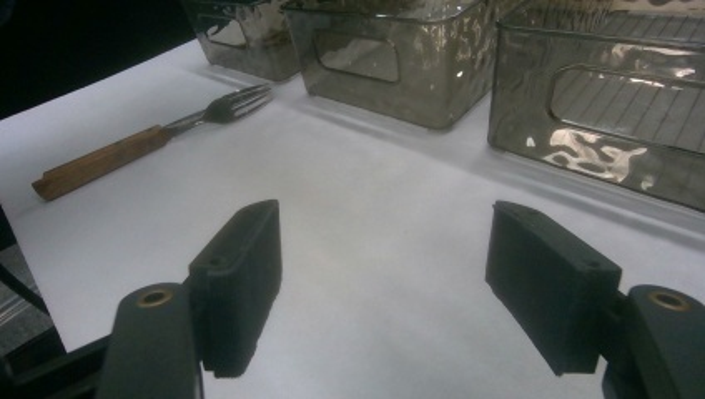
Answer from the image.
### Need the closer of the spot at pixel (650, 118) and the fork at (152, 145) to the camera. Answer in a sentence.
In this photo, of the spot at pixel (650, 118) and the fork at (152, 145), the one closer to the camera is the spot at pixel (650, 118).

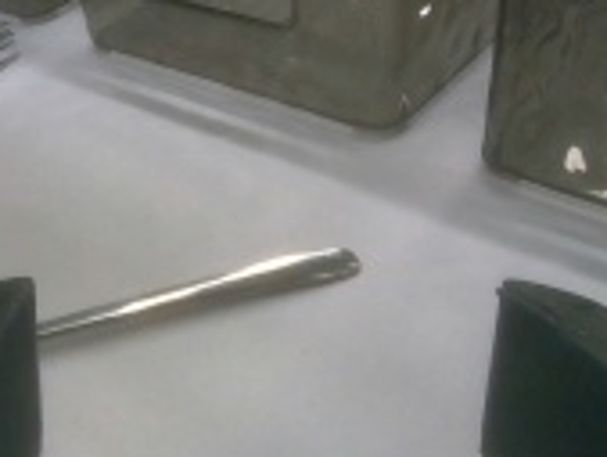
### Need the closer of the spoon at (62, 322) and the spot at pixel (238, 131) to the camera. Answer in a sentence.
In this photo, of the spoon at (62, 322) and the spot at pixel (238, 131), the one closer to the camera is the spoon at (62, 322).

